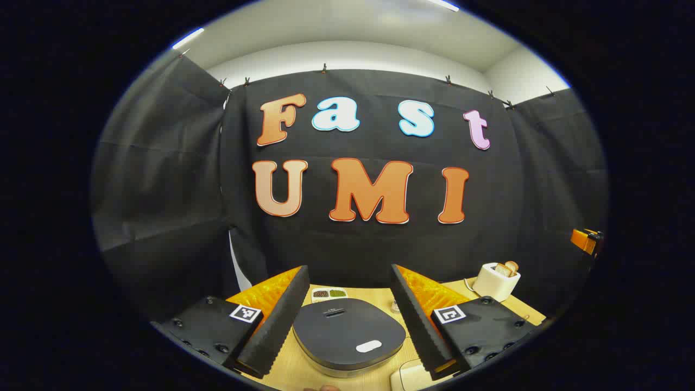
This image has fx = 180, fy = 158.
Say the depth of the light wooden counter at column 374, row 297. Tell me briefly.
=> Looks like 67.3 cm.
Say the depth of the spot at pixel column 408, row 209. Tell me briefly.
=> Looks like 75.4 cm.
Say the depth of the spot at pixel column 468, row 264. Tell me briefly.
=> Looks like 73.9 cm.
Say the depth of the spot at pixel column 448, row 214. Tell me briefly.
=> Looks like 74.3 cm.
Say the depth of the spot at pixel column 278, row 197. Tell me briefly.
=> Looks like 81.0 cm.
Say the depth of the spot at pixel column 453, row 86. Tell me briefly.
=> Looks like 70.4 cm.
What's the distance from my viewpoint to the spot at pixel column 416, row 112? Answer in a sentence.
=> The depth is 72.8 cm.
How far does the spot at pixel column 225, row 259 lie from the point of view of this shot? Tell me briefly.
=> 75.4 cm or so.
